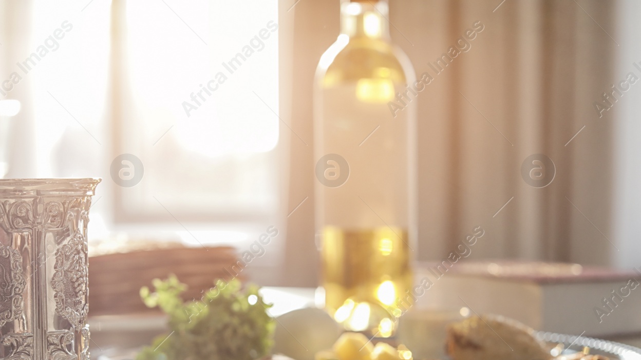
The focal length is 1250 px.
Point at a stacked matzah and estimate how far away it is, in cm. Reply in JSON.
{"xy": [150, 266], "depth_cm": 102.8}
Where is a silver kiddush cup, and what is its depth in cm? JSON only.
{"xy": [23, 304], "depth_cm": 58.4}
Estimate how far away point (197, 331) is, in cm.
79.3
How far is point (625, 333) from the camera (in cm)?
98.0
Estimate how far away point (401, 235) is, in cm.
94.3
